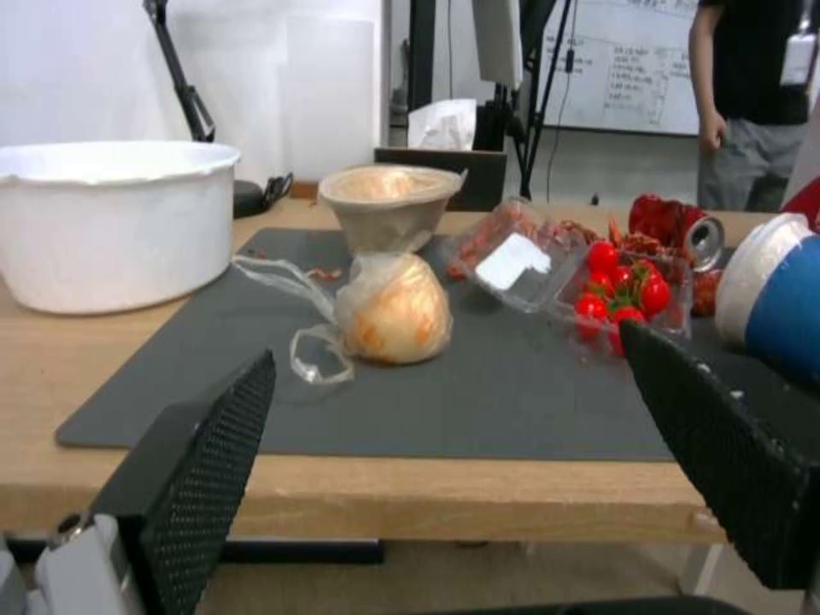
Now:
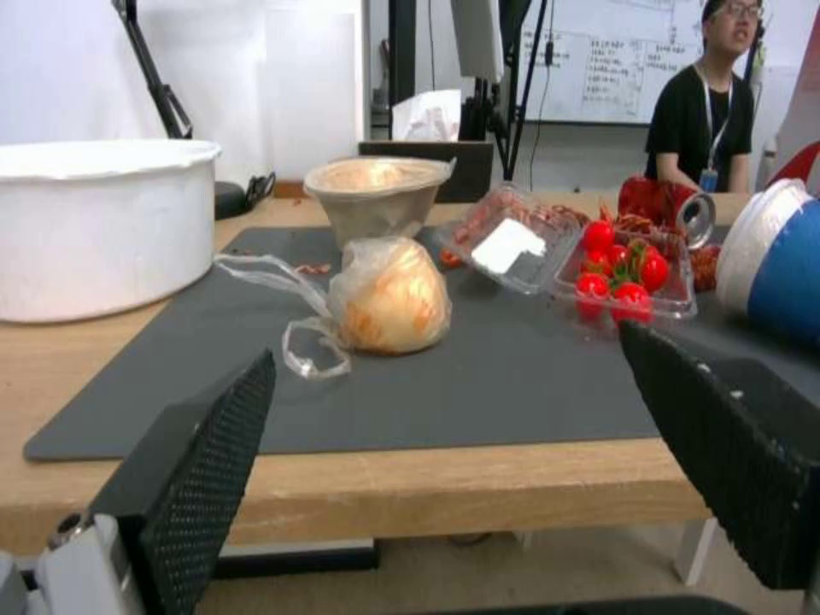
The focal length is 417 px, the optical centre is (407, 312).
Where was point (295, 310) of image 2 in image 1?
[305, 313]
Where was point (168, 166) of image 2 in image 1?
[190, 174]
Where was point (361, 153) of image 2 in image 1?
[376, 159]
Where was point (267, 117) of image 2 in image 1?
[287, 119]
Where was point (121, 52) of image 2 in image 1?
[150, 52]
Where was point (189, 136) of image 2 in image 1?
[211, 137]
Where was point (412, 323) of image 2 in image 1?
[414, 335]
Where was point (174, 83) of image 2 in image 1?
[199, 83]
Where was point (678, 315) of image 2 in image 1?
hidden
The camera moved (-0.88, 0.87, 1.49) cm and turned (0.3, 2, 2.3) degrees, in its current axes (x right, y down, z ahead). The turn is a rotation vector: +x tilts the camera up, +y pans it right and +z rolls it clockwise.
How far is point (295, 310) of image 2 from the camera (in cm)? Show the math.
Match in image 1: (305, 313)
Lens distortion: small
With the camera's turn undone = (305, 313) rotated by (-0.3, -2, -2.3) degrees = (290, 320)
Shift in y = 320 - 310 = 10 px
Pixels from centre = 320 - 312 = 8 px
Depth = (focal length * move down - pixels from centre * move ahead) / shift = (417 * 0.87 - 8 * 1.49) / 10 = (362.79 - 11.92) / 10 = 350.87 / 10 = 35.1 cm
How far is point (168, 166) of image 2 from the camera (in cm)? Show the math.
Match in image 1: (190, 174)
Lens distortion: small, but non-square pixels can throw off triangulation
Estimated depth: about 33.1 cm
